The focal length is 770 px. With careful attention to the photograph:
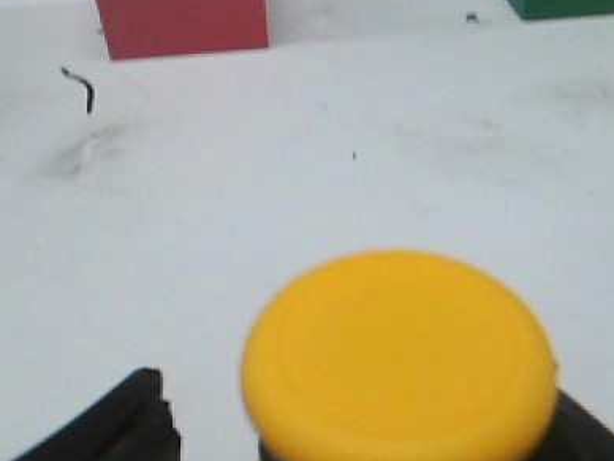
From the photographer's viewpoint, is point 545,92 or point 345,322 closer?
point 345,322

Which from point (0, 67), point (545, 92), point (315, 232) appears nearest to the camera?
point (315, 232)

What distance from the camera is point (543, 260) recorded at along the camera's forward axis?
207 millimetres

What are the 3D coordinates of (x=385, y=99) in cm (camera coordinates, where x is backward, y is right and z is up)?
(-27.2, 2.8, 4.6)

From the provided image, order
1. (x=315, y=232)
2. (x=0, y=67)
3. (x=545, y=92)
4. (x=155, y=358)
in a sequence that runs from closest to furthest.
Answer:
(x=155, y=358)
(x=315, y=232)
(x=545, y=92)
(x=0, y=67)

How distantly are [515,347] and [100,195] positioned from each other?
0.564ft

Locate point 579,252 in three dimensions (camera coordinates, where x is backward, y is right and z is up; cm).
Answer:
(-20.9, 7.5, -0.6)

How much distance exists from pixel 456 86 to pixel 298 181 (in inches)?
3.09

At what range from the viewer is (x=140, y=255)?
214mm

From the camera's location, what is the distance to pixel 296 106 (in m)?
0.270

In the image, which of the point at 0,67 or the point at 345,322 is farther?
the point at 0,67

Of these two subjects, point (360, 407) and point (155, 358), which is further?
point (155, 358)

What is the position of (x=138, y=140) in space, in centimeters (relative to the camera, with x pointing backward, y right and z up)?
(-25.6, -5.4, 2.9)

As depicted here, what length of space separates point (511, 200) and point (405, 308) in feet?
0.476

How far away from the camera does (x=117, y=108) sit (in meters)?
0.272

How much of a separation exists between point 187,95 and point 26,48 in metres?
0.074

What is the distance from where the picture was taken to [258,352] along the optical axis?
0.291ft

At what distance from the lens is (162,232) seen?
221 millimetres

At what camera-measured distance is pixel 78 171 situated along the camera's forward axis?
0.800 ft

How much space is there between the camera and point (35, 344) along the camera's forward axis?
7.49 inches

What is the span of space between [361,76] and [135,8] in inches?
3.29

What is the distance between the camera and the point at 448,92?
0.275m

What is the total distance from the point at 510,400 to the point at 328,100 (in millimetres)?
201
